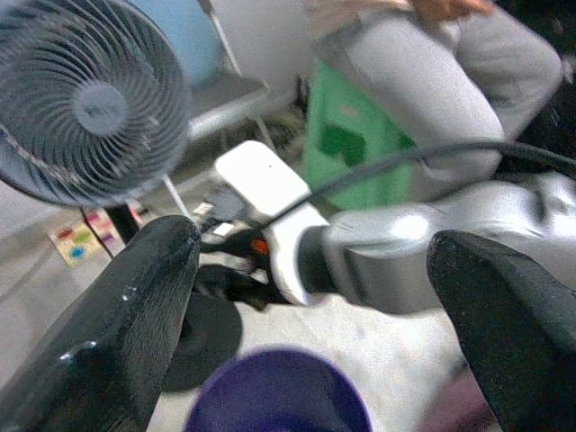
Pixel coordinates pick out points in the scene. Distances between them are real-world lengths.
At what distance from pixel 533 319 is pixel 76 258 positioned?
1244 millimetres

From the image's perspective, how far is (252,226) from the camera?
223mm

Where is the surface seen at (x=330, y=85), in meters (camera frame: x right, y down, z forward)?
(0.106, -0.332, 0.943)

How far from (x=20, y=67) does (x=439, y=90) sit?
669 mm

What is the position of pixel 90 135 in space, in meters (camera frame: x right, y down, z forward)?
(-0.242, -0.096, 0.445)

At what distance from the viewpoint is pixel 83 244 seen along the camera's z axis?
113.9 centimetres

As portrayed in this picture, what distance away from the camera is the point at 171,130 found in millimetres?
515

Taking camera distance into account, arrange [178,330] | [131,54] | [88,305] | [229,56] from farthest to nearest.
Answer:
[229,56]
[131,54]
[178,330]
[88,305]

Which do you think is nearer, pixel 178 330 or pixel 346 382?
pixel 178 330

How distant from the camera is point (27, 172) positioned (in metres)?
0.412

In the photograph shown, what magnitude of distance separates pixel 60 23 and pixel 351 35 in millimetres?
550

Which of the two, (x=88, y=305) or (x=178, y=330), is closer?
(x=88, y=305)

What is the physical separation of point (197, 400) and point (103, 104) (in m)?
0.433

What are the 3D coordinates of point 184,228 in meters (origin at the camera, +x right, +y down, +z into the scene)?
(-0.026, 0.004, 0.093)

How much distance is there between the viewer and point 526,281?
6.9cm

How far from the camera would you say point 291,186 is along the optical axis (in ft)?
0.772

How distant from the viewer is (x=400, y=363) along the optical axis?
2.790 ft

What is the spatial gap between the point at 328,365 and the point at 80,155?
1.512 ft

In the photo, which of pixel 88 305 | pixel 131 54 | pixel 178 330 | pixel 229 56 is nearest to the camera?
pixel 88 305

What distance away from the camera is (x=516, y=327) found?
0.067 m

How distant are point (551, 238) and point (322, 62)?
845 millimetres

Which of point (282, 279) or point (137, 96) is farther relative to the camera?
point (137, 96)

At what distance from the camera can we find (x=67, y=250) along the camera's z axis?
3.683 ft
